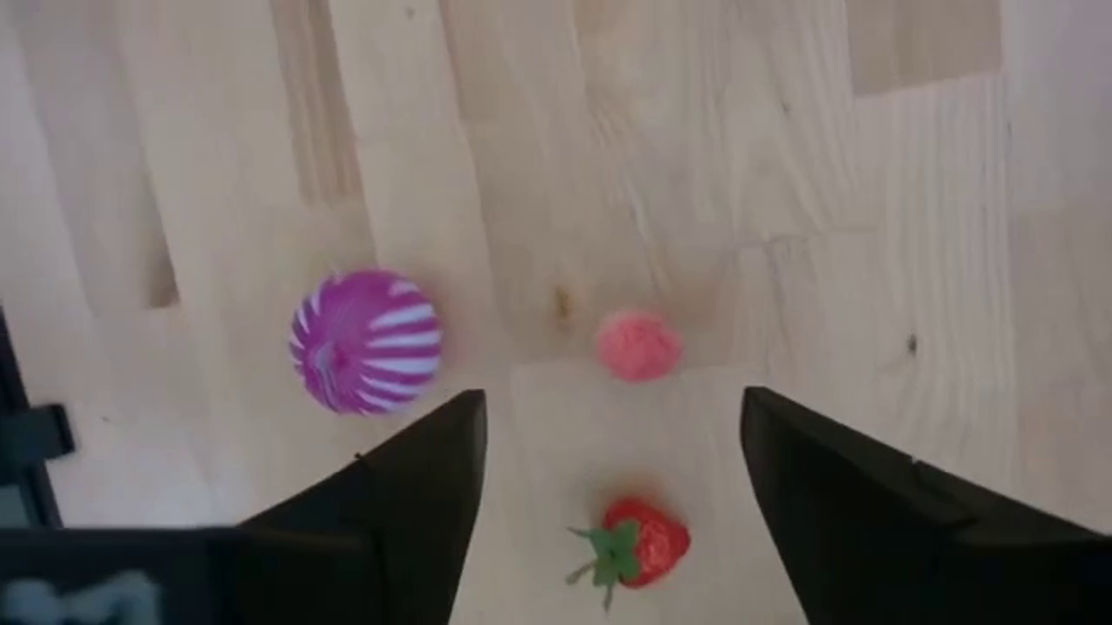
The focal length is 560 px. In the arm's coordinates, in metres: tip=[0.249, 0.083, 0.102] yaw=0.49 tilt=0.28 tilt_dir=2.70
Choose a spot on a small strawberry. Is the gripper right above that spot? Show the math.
Small strawberry: pixel (638, 540)
Going straight down, the gripper lands at: (632, 331)
Gap right in the image ≈ 0.004 m
Gap up in the image ≈ -0.078 m
Image right, in the arm's axes = (cos(yaw), sin(yaw)) = (cos(0.49), sin(0.49)) = (0.882, 0.471)
Image up, in the arm's axes = (-sin(yaw), cos(yaw)) = (-0.471, 0.882)
Move = gap right × image right + gap up × image up = 0.004 × (0.882, 0.471) + (-0.078) × (-0.471, 0.882) = (0.040, -0.067) m
Target = tip + move = (0.249, 0.083) + (0.040, -0.067) = (0.289, 0.016) m
Length of the move = √(0.040² + (-0.067)²) = 0.078 m
Lined up (within 0.02 m)? 0.078 ≥ 0.02, so no
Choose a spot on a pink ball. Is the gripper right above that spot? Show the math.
Pink ball: pixel (638, 346)
Going straight down, the gripper lands at: (632, 331)
Gap right in the image ≈ 0.002 m
Gap up in the image ≈ -0.005 m
Image right, in the arm's axes = (cos(yaw), sin(yaw)) = (cos(0.49), sin(0.49)) = (0.882, 0.471)
Image up, in the arm's axes = (-sin(yaw), cos(yaw)) = (-0.471, 0.882)
Move = gap right × image right + gap up × image up = 0.002 × (0.882, 0.471) + (-0.005) × (-0.471, 0.882) = (0.004, -0.003) m
Target = tip + move = (0.249, 0.083) + (0.004, -0.003) = (0.253, 0.080) m
Length of the move = √(0.004² + (-0.003)²) = 0.005 m
Lined up (within 0.02 m)? 0.005 < 0.02, so yes
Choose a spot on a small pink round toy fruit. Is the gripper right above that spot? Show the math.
Small pink round toy fruit: pixel (365, 339)
Going straight down, the gripper lands at: (632, 331)
Gap right in the image ≈ -0.089 m
Gap up in the image ≈ -0.001 m
Image right, in the arm's axes = (cos(yaw), sin(yaw)) = (cos(0.49), sin(0.49)) = (0.882, 0.471)
Image up, in the arm's axes = (-sin(yaw), cos(yaw)) = (-0.471, 0.882)
Move = gap right × image right + gap up × image up = -0.089 × (0.882, 0.471) + (-0.001) × (-0.471, 0.882) = (-0.078, -0.043) m
Target = tip + move = (0.249, 0.083) + (-0.078, -0.043) = (0.171, 0.040) m
Length of the move = √((-0.078)² + (-0.043)²) = 0.089 m
Lined up (within 0.02 m)? 0.089 ≥ 0.02, so no
